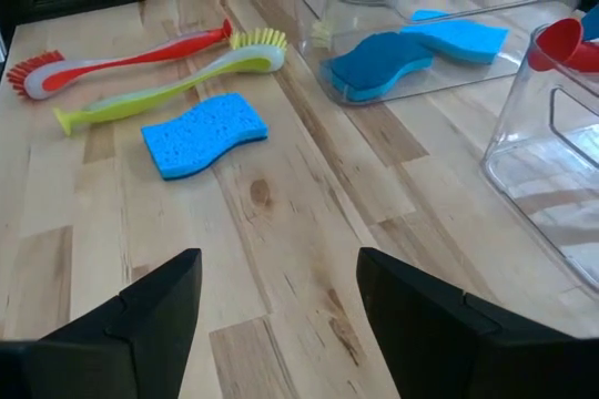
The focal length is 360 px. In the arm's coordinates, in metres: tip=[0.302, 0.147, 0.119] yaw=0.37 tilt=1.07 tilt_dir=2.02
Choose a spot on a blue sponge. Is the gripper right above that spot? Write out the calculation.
Blue sponge: at (220, 125)
Where the gripper would land: (300, 377)
Error right in the picture: about -0.055 m
Error up in the picture: about 0.212 m
Picture right, in the arm's axes = (cos(yaw), sin(yaw)) = (cos(0.37), sin(0.37)) = (0.932, 0.362)
Picture up, in the arm's axes = (-sin(yaw), cos(yaw)) = (-0.362, 0.932)
Move = error right * picture right + error up * picture up = -0.055 * (0.932, 0.362) + 0.212 * (-0.362, 0.932) = (-0.128, 0.178) m
Goal = tip + move = (0.302, 0.147) + (-0.128, 0.178) = (0.174, 0.325) m
Distance to move = sqrt((-0.128)^2 + 0.178^2) = 0.219 m
Lined up (within 0.02 m)? 0.219 >= 0.02, so no
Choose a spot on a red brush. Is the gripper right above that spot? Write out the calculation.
Red brush: at (42, 73)
Where the gripper would land: (300, 377)
Error right in the picture: about -0.251 m
Error up in the picture: about 0.300 m
Picture right, in the arm's axes = (cos(yaw), sin(yaw)) = (cos(0.37), sin(0.37)) = (0.932, 0.362)
Picture up, in the arm's axes = (-sin(yaw), cos(yaw)) = (-0.362, 0.932)
Move = error right * picture right + error up * picture up = -0.251 * (0.932, 0.362) + 0.300 * (-0.362, 0.932) = (-0.343, 0.189) m
Goal = tip + move = (0.302, 0.147) + (-0.343, 0.189) = (-0.041, 0.336) m
Distance to move = sqrt((-0.343)^2 + 0.189^2) = 0.392 m
Lined up (within 0.02 m)? 0.392 >= 0.02, so no
